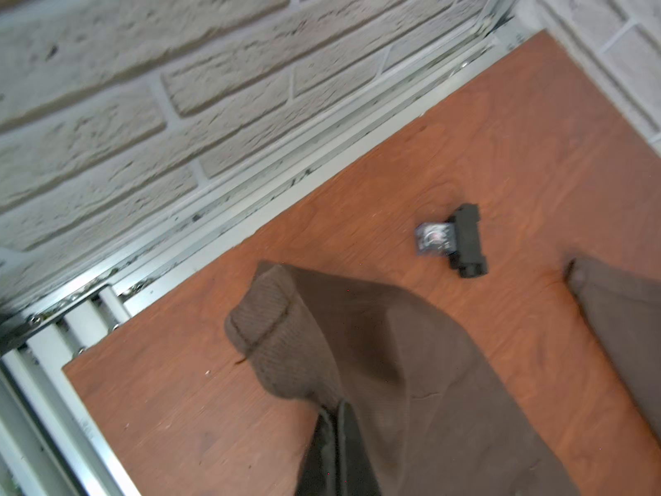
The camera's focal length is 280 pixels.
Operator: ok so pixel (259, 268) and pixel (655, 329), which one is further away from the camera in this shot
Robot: pixel (655, 329)
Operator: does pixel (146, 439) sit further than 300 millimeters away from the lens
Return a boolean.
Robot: false
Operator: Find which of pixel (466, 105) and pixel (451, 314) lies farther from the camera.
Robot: pixel (466, 105)
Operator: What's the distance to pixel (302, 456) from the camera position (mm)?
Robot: approx. 226 millimeters
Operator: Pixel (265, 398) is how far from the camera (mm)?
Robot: approx. 232 millimeters
